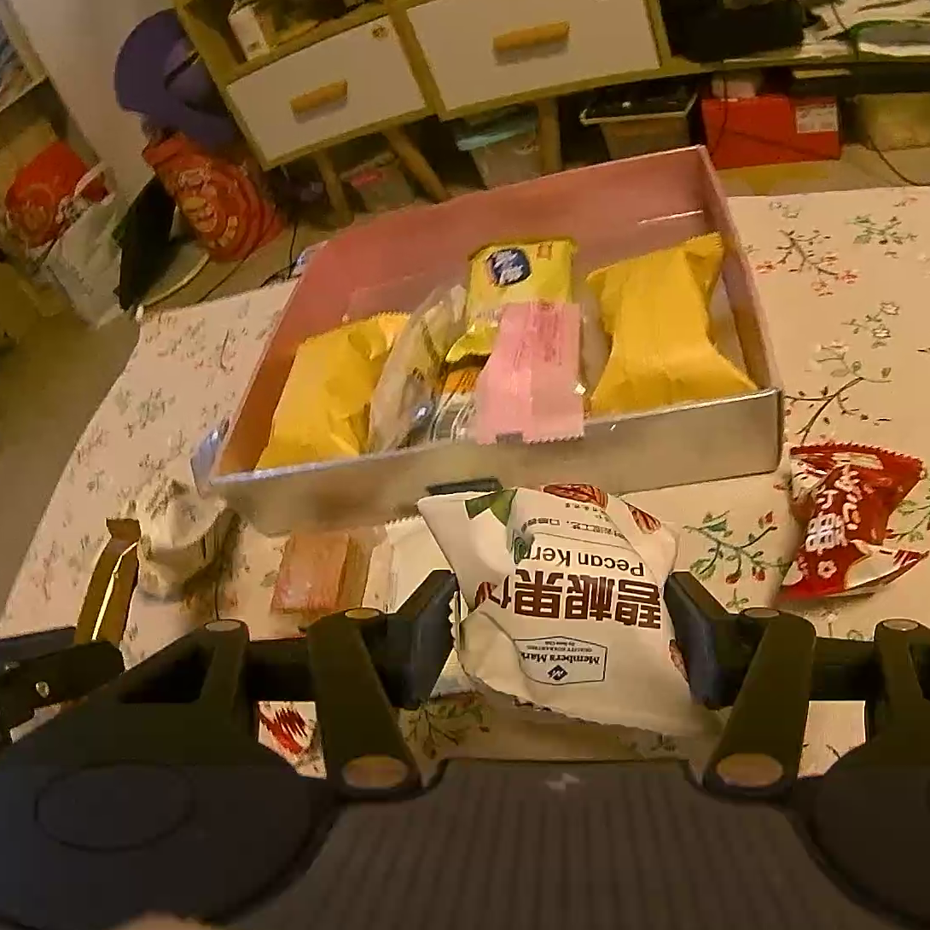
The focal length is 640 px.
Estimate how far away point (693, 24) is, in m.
0.78
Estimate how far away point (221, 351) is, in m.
0.43
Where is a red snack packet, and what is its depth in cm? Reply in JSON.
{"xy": [847, 491], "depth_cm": 19.4}
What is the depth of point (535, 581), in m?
0.13
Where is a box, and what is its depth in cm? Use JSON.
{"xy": [758, 130], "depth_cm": 90.5}
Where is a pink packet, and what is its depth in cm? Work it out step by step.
Pixel: (530, 392)
Opposite edges: (480, 373), (578, 370)
Size in pixels = √((578 − 480)² + (373 − 370)²) = 98 px
Actual size ≈ 3.6 cm
Distance from the camera = focal length × actual size / size in pixels = 640 × 3.6 / 98 = 23.5 cm
